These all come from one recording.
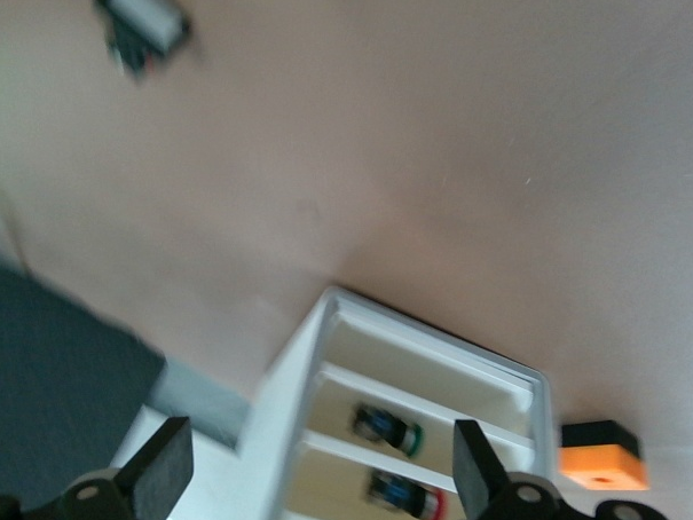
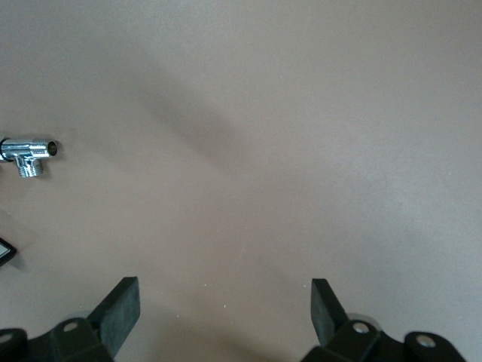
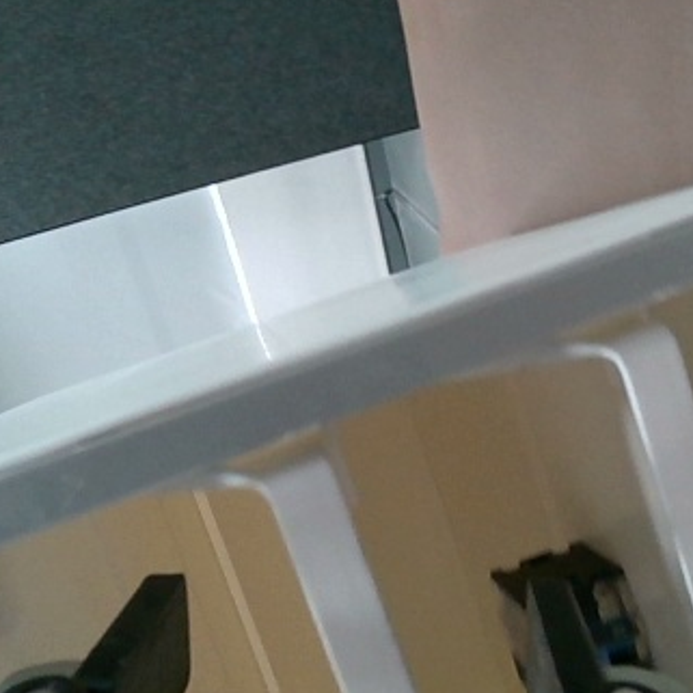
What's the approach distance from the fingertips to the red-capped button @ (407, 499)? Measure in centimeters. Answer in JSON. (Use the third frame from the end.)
{"answer_cm": 26.1}
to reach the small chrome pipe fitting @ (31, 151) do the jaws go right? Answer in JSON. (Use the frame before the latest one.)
{"answer": false}
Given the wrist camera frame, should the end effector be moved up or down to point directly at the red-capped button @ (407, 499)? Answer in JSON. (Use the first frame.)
{"answer": "down"}
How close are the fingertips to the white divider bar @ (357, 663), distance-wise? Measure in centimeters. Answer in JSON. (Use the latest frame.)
{"answer_cm": 2.1}
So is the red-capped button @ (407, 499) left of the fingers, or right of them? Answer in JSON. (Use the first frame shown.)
{"answer": "right"}
